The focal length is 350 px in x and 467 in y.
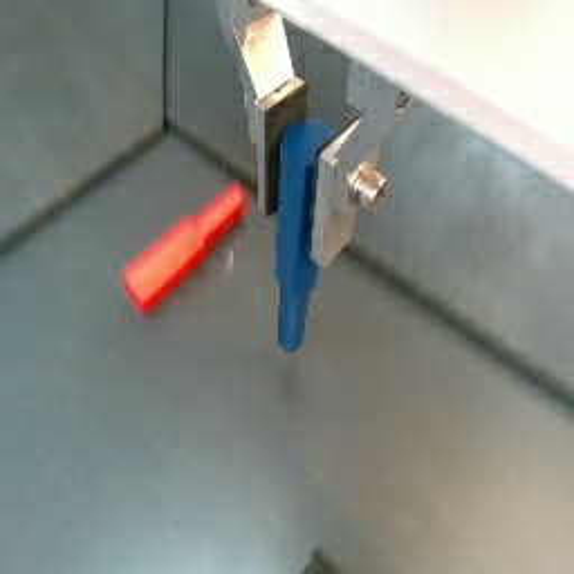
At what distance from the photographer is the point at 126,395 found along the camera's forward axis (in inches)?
8.15

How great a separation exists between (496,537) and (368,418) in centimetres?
7.3

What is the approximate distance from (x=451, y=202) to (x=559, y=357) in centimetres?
9.2

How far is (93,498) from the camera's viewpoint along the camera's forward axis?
17.8 cm

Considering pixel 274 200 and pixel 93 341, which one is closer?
pixel 274 200

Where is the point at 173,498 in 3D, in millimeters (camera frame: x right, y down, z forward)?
(-55, 81, 179)

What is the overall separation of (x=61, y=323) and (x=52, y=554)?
10.9 cm

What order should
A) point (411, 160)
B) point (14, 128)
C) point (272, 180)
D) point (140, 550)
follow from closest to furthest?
point (272, 180) < point (140, 550) < point (411, 160) < point (14, 128)

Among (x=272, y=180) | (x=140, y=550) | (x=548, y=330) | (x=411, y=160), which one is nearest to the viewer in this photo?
(x=272, y=180)

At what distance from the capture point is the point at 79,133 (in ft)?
0.969

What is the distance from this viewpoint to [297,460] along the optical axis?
18.9cm

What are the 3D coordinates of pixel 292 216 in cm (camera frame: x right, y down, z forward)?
(0.5, -2.2, 14.2)

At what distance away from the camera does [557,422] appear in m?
0.201

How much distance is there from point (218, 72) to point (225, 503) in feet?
0.880

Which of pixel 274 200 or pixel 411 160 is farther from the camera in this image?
pixel 411 160

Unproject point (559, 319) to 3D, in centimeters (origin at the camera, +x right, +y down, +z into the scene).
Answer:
(16.3, 1.3, 20.3)

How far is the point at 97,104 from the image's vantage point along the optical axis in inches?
11.99

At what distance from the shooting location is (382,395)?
0.208 meters

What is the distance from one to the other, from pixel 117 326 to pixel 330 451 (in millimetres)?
149

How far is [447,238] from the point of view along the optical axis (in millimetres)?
231

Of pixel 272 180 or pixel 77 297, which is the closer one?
pixel 272 180

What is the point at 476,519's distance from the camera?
0.575 ft

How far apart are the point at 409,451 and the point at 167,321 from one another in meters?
0.160
